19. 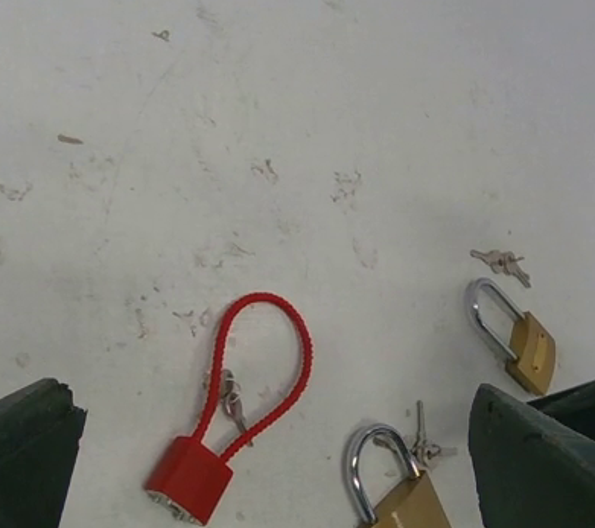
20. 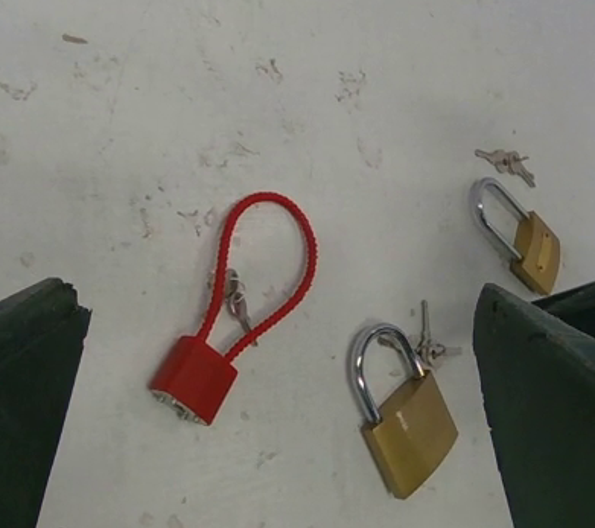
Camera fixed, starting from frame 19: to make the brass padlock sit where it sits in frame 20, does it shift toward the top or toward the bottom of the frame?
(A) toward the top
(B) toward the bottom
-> A
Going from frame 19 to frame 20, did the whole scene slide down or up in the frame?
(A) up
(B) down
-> A
